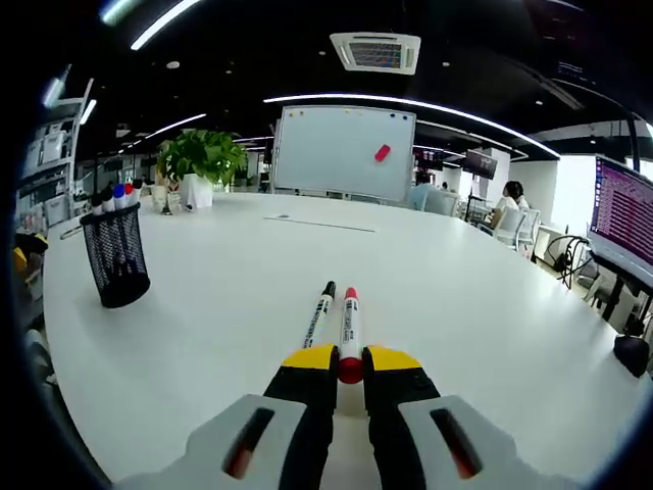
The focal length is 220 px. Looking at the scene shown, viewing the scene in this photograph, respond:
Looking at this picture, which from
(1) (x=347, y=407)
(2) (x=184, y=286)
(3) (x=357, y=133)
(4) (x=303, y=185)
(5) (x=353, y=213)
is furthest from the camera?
(4) (x=303, y=185)

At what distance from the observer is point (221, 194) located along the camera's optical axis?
3.488ft

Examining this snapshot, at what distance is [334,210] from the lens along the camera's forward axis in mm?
734

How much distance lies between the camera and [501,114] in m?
2.72

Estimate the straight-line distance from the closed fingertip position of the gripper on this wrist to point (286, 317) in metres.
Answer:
0.08

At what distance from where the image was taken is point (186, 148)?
1.709 ft

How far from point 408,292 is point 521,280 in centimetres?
26.4

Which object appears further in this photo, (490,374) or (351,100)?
(351,100)

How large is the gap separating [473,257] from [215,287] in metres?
0.46

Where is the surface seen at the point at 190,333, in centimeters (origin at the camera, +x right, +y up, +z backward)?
(-12.6, -7.0, -13.6)

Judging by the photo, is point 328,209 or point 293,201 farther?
point 293,201

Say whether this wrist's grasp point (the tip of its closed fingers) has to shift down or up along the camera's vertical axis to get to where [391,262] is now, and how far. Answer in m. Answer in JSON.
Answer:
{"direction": "up", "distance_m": 0.034}

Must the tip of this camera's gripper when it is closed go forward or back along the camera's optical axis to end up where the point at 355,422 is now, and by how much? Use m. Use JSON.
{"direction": "back", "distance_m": 0.035}

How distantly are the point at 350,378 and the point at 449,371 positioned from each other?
8.8 centimetres

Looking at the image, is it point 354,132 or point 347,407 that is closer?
point 347,407

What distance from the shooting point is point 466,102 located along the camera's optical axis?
2.80 metres

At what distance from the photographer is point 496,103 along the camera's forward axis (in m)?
2.41

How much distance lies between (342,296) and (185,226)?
0.45 metres

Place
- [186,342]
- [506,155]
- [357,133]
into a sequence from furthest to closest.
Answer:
[506,155] → [357,133] → [186,342]

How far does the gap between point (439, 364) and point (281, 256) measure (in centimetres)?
25.5

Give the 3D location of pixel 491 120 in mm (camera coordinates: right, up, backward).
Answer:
(3062, 2642, -3030)

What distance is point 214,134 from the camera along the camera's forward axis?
2.001 feet

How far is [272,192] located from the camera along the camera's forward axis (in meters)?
1.42

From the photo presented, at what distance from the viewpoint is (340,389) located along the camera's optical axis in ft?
0.38

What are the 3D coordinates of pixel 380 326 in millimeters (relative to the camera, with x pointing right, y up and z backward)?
(34, -69, -183)

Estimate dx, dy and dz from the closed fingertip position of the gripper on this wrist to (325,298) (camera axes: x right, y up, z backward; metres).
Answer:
(-0.026, 0.010, -0.068)

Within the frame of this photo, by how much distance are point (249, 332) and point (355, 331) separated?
0.298 feet
